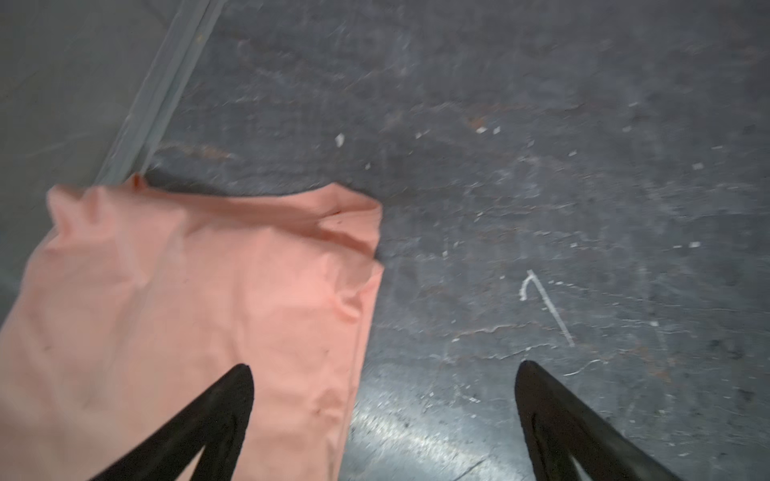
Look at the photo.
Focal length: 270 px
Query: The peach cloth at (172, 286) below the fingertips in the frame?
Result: No.
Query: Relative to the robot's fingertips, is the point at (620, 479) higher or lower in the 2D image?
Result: Lower.
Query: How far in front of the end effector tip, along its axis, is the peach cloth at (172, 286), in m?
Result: 0.099 m.
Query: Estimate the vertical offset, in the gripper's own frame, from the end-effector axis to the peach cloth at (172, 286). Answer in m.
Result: 0.035 m down.
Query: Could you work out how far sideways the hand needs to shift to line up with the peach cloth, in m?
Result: 0.153 m left.
